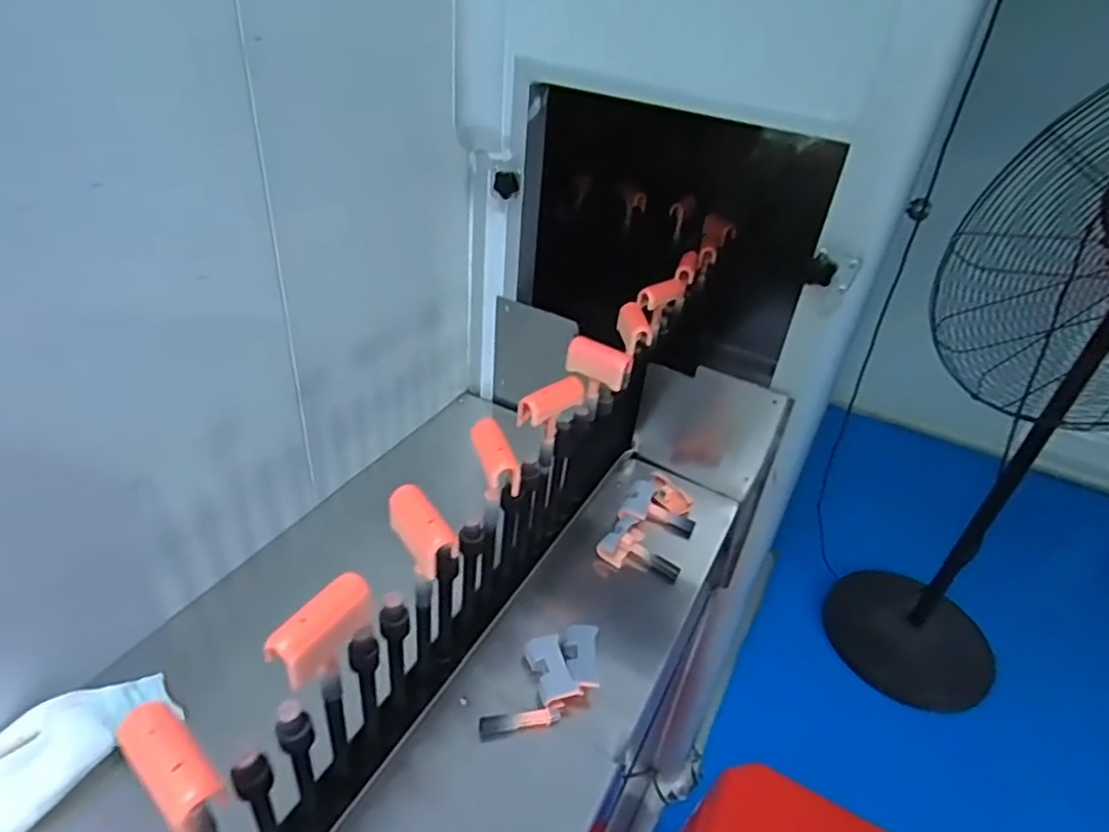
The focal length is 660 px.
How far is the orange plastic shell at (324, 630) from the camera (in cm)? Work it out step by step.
Edge pixels: (266, 660), (362, 576)
Physical span ≈ 9.0 cm
Span in the image = √((362 − 266)² + (660 − 576)²) = 128 px
Distance = focal length × physical span / span in the image = 660 × 9.0 / 128 = 46.4 cm
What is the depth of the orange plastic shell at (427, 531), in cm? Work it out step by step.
Edge pixels: (402, 485), (455, 556)
Physical span ≈ 7.5 cm
Span in the image = √((455 − 402)² + (556 − 485)²) = 89 px
Distance = focal length × physical span / span in the image = 660 × 7.5 / 89 = 55.6 cm
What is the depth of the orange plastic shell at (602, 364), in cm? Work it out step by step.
Edge pixels: (567, 349), (628, 374)
Physical span ≈ 8.1 cm
Span in the image = √((628 − 567)² + (374 − 349)²) = 66 px
Distance = focal length × physical span / span in the image = 660 × 8.1 / 66 = 81.0 cm
